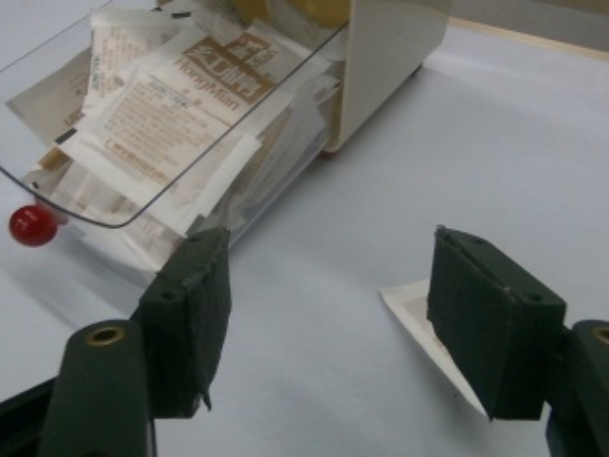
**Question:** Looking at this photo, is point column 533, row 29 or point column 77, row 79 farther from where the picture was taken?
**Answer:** point column 533, row 29

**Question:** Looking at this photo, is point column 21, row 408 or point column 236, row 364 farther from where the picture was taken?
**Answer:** point column 236, row 364

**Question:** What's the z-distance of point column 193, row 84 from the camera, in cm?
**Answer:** 18.2

